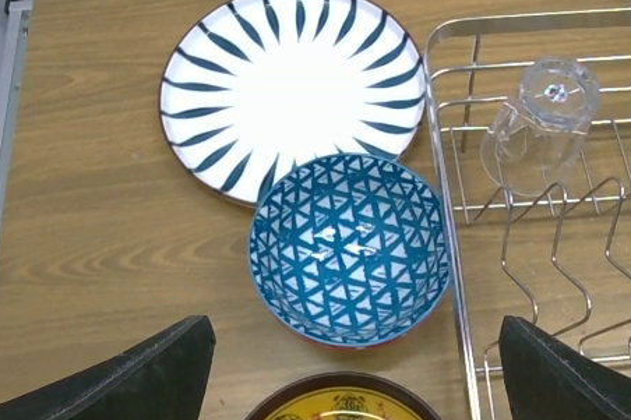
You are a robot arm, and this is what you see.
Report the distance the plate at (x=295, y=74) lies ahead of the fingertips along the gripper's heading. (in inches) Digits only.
12.1
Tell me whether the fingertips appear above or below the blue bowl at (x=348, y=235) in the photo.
Below
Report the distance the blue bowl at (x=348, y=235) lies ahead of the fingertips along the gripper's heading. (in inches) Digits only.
6.5
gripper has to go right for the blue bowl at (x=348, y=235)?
No
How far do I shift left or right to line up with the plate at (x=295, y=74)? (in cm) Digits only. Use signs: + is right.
-5.9
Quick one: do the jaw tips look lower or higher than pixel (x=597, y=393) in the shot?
Higher
